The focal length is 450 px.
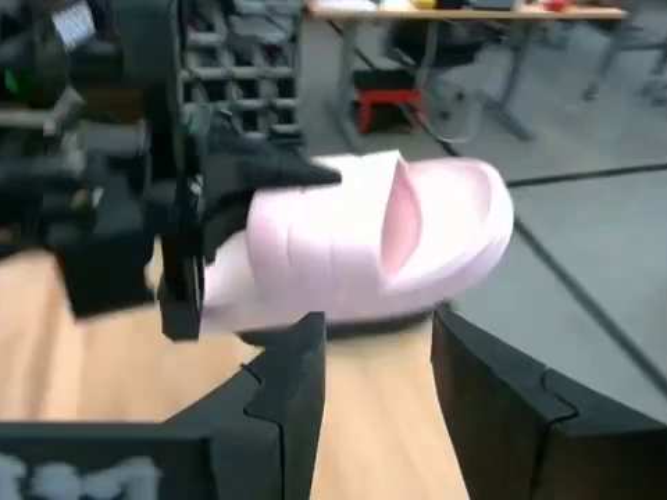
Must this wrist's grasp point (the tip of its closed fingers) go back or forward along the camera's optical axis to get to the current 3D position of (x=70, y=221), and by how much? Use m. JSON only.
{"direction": "forward", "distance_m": 0.058}

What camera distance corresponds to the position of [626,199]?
2.484 metres

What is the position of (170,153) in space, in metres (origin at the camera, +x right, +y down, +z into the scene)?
(-0.072, -0.042, 0.197)

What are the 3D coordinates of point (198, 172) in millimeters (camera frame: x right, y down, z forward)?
(-64, -37, 214)

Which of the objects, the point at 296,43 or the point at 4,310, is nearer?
the point at 4,310

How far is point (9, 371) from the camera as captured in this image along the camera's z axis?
569 millimetres

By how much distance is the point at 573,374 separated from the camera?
1.629m

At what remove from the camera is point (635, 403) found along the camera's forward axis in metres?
1.555

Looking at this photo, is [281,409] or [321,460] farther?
[321,460]

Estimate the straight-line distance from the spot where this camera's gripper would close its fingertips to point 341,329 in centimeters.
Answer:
36.8

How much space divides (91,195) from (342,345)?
32.6 cm

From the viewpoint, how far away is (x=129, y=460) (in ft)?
0.115

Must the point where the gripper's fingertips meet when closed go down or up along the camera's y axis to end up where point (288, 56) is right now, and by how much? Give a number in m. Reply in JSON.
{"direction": "up", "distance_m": 0.982}

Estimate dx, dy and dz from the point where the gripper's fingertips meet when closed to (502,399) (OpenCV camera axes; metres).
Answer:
(0.016, 0.004, -0.040)

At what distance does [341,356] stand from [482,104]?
319.0cm

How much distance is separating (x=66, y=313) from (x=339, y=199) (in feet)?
1.907

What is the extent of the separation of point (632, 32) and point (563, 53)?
60.1cm

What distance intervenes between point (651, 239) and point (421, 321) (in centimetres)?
231.5

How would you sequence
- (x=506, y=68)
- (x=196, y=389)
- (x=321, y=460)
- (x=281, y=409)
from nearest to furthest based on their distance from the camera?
(x=281, y=409) → (x=321, y=460) → (x=196, y=389) → (x=506, y=68)

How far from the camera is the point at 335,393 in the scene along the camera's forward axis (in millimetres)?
414

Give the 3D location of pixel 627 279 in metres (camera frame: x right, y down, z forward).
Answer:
(1.330, 0.135, 2.010)

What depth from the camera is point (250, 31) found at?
2.121 meters

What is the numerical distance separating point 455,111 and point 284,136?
1306 mm

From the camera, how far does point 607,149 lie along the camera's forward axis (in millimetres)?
2892

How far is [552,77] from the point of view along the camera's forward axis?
369.6 centimetres

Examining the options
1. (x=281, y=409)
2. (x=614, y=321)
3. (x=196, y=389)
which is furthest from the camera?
(x=614, y=321)
